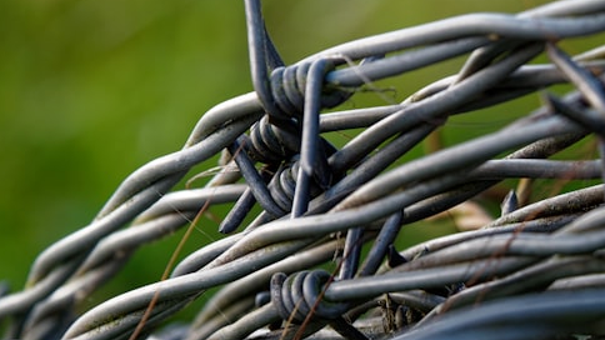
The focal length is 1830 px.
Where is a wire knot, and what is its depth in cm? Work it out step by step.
Pixel: (304, 298)
Edges: (269, 285), (345, 311)
Span in pixels = sqrt((345 - 269)^2 + (311 - 285)^2) = 80 px
Real span ≈ 1.4 cm
Depth = focal length * real span / span in pixels = 1830 * 1.4 / 80 = 32.0 cm
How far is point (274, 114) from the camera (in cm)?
31.5
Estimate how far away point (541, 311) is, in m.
0.267
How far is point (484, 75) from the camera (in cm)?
29.6
